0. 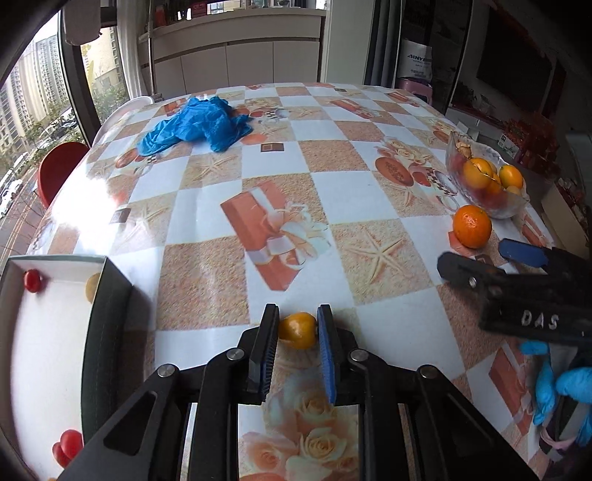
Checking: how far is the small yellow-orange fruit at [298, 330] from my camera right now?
108 mm
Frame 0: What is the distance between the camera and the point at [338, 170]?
211 mm
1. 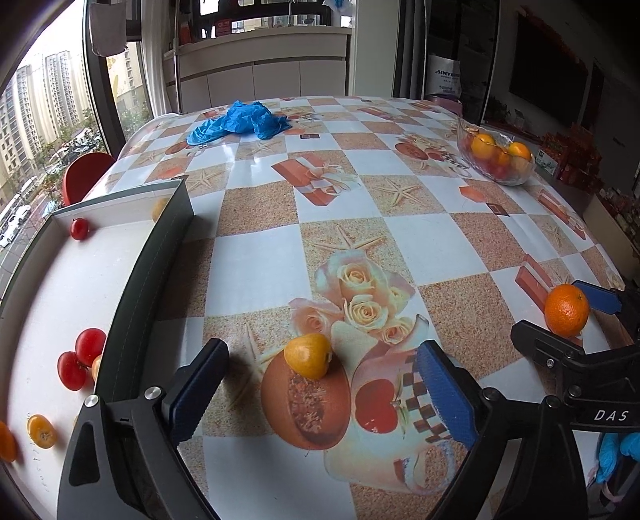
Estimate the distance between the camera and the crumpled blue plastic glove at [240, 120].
285 mm
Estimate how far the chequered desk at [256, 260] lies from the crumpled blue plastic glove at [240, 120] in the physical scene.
255 mm
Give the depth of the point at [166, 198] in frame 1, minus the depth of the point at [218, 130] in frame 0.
-59 mm
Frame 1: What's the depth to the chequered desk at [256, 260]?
154 mm
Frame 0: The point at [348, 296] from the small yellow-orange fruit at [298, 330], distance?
44 mm
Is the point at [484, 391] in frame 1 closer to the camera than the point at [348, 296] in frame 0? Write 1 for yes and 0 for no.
1
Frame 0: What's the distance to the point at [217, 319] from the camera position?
125 mm
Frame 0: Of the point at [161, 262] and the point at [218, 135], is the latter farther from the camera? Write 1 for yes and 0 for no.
1
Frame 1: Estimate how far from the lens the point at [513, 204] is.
215 mm
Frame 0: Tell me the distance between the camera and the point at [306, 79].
1171 mm
